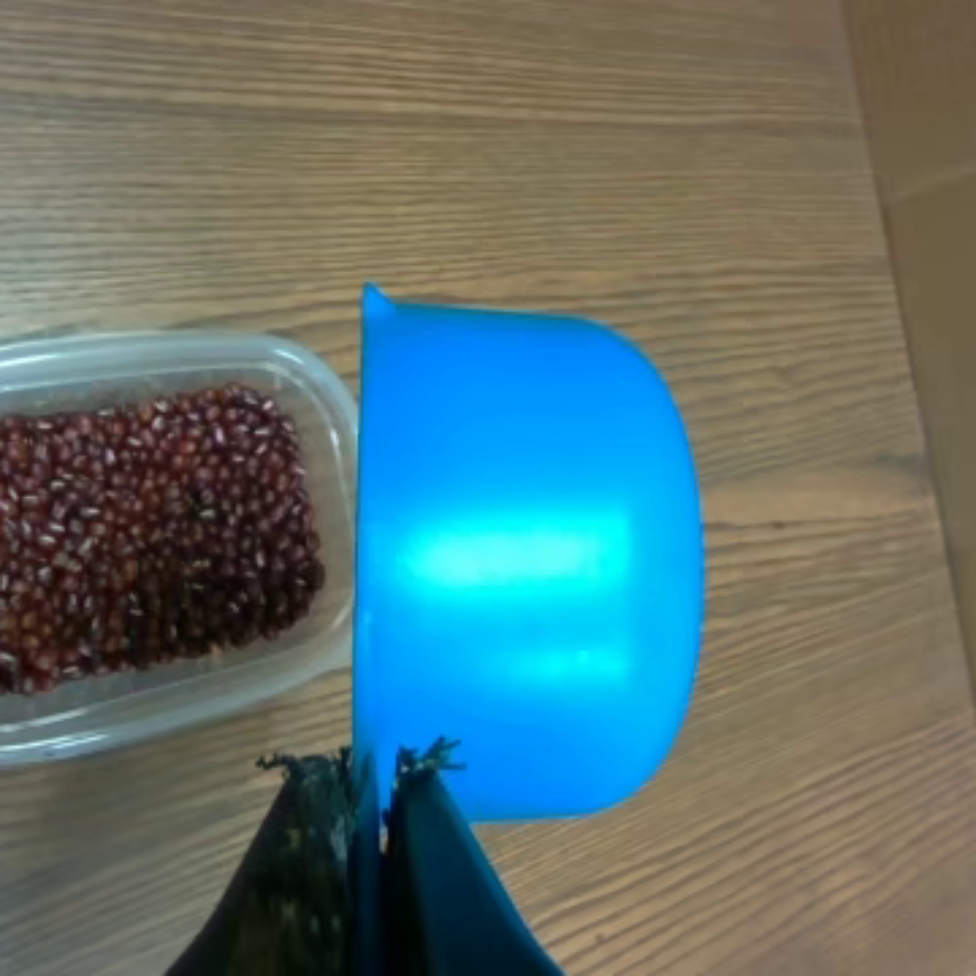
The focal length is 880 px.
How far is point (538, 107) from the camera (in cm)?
43.9
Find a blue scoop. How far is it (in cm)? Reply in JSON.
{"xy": [554, 706], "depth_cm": 10.5}
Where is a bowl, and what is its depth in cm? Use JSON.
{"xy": [74, 375], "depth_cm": 26.4}
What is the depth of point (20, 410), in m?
0.27
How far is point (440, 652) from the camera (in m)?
0.10
